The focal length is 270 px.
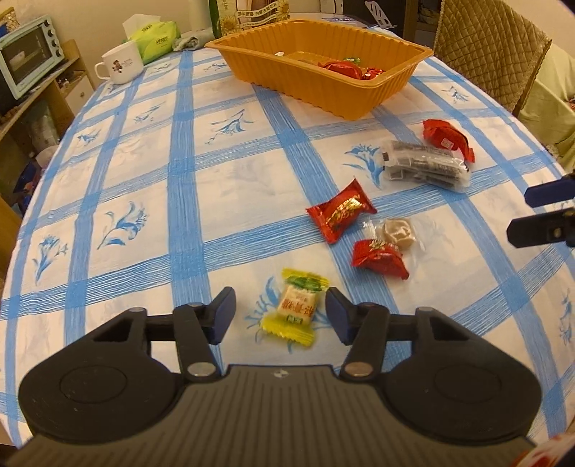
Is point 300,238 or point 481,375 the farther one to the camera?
point 300,238

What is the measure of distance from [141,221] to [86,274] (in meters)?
0.074

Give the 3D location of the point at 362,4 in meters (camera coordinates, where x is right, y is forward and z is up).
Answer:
(0.325, 0.745, 0.880)

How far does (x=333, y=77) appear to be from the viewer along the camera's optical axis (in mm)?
221

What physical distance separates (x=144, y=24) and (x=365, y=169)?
685 mm

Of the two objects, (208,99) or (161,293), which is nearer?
(161,293)

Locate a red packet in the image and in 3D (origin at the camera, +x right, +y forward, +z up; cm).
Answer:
(445, 138), at (17.4, 23.3, 9.4)

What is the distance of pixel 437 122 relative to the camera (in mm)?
241

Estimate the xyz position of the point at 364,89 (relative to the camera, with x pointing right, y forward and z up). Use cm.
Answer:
(8.1, 22.6, 13.3)

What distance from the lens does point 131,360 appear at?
5.7 cm

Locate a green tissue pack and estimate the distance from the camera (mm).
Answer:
(155, 33), 490 mm

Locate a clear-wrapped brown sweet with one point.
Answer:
(397,231)

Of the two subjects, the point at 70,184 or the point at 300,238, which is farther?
the point at 70,184

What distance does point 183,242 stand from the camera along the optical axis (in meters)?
0.205

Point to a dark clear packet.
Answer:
(424, 167)

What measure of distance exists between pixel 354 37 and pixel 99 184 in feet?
1.420

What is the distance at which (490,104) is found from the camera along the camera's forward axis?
1.024ft

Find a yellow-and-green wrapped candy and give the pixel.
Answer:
(296,307)

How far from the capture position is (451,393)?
44 millimetres

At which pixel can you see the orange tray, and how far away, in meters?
(345, 103), 0.259 meters

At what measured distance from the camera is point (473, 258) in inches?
6.82

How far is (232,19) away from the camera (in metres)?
0.445

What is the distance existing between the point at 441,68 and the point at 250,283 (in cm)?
52.4
